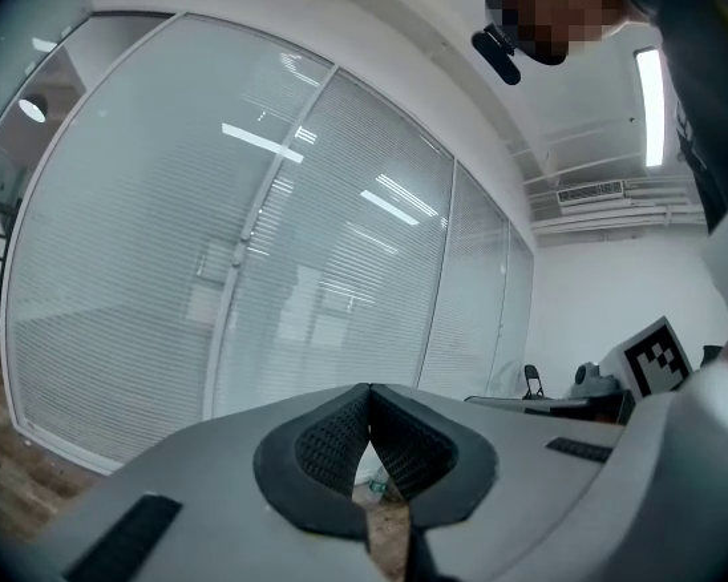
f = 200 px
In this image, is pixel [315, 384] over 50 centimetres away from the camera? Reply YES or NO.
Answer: YES
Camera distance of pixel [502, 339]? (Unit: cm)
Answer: The depth is 183.2 centimetres.
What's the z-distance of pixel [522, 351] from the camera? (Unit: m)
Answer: 2.273 metres, roughly.
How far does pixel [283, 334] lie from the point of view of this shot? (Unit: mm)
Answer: Close to 771 millimetres.
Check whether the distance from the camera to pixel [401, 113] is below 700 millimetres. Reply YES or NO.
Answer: NO
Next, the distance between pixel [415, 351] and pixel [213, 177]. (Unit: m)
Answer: Approximately 1.297 metres.
